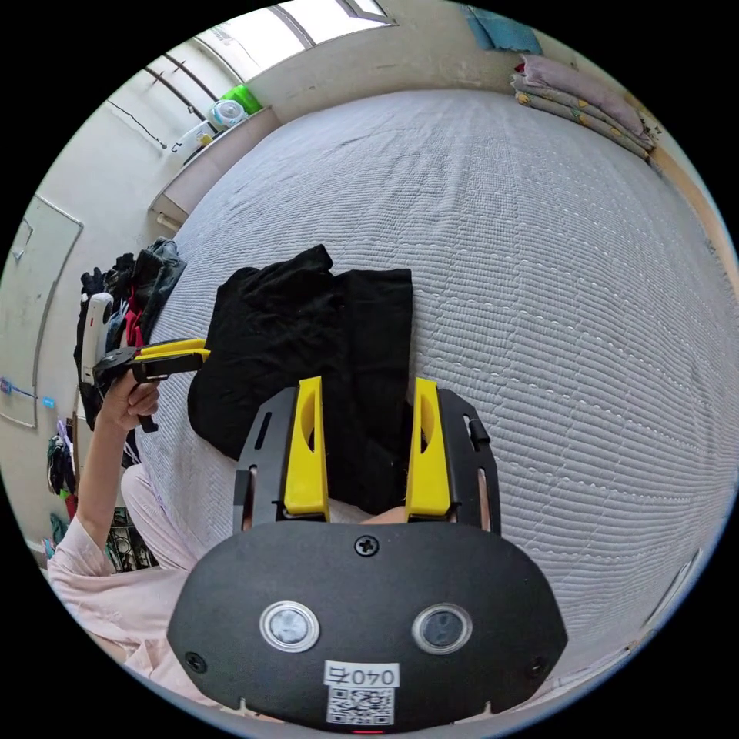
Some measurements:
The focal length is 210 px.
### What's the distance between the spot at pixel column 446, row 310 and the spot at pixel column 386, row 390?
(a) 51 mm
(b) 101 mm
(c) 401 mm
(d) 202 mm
b

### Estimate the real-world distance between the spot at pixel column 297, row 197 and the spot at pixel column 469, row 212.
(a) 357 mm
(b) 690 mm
a

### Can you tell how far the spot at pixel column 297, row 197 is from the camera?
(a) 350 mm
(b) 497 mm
a

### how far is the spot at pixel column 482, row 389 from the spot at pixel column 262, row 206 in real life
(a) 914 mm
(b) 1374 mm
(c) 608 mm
c

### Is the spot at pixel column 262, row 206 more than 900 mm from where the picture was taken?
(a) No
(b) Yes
a

